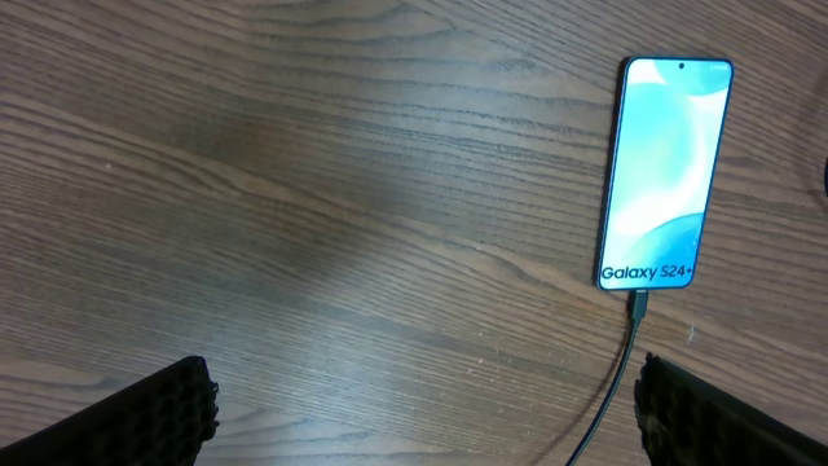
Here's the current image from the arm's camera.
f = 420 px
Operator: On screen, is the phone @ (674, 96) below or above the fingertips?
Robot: The phone @ (674, 96) appears above the fingertips in the picture.
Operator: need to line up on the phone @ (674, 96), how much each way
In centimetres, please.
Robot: Just 16.9 cm to the right and 3.3 cm up.
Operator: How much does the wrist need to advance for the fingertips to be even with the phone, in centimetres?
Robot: I'd say 21.1 cm.
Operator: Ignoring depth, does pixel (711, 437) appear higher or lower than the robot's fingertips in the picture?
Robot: Pixel (711, 437) is lower in the picture.
